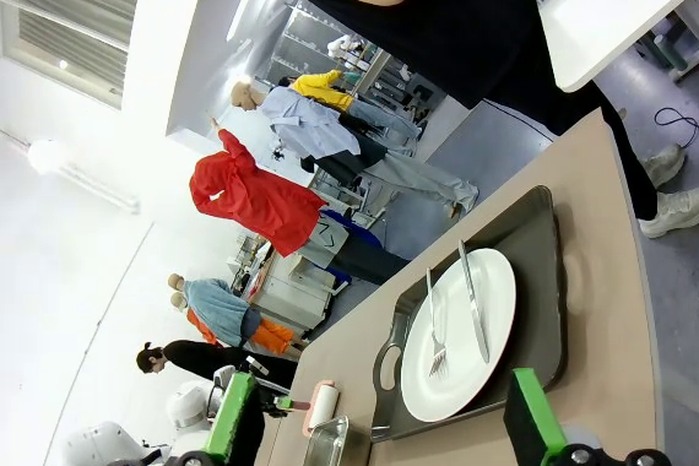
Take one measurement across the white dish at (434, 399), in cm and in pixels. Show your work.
Physical size ≈ 25.2 cm
Edges: (426, 421), (490, 250)
Size in the image = √((490 - 426)² + (421 - 250)²) = 183 px
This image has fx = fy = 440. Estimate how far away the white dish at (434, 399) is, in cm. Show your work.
Depth = focal length · physical size / size in the image = 440 · 25.2 / 183 = 60.6 cm
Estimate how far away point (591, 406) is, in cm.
37.6
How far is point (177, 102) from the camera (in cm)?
375.9
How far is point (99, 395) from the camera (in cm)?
371.5
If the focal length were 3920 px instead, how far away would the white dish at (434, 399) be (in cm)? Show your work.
Depth = focal length · physical size / size in the image = 3920 · 25.2 / 183 = 539.8 cm
